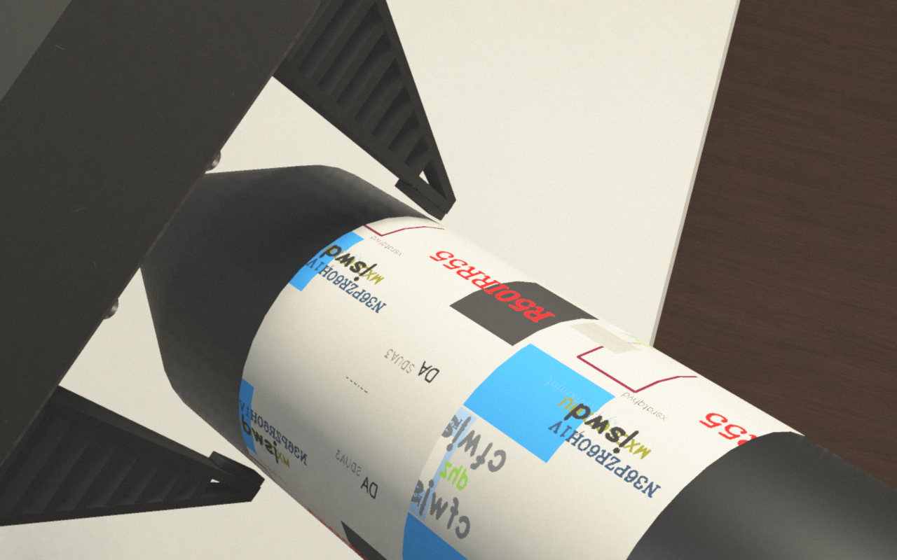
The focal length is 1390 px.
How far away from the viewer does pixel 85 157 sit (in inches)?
9.39

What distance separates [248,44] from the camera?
0.25m

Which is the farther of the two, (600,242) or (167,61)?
(600,242)

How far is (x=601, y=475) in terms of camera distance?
0.26 m

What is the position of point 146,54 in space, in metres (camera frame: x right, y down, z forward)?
(-0.052, -0.039, 0.238)

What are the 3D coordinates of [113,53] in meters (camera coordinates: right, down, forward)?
(-0.056, -0.038, 0.234)

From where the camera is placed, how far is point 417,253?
1.038 ft

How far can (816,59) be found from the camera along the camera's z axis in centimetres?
159.7

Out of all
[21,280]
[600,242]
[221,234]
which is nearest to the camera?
[21,280]

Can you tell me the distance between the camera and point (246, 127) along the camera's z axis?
0.67m

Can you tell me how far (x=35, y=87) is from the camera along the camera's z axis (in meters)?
0.23

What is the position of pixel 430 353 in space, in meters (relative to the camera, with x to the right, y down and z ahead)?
(-0.004, 0.015, 0.290)

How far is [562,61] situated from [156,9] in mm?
470

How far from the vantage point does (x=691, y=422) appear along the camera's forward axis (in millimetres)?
264

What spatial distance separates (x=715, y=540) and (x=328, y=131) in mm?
459

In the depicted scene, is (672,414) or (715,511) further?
(672,414)

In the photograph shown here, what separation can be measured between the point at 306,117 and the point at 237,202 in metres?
0.34

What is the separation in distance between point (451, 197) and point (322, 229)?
0.03 m

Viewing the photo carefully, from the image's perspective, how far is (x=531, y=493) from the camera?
0.26m

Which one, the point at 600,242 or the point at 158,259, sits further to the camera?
the point at 600,242

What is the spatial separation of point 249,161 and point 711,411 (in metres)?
0.43

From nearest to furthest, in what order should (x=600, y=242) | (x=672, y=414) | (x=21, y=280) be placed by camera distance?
1. (x=21, y=280)
2. (x=672, y=414)
3. (x=600, y=242)

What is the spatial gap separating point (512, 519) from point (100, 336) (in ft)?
1.34
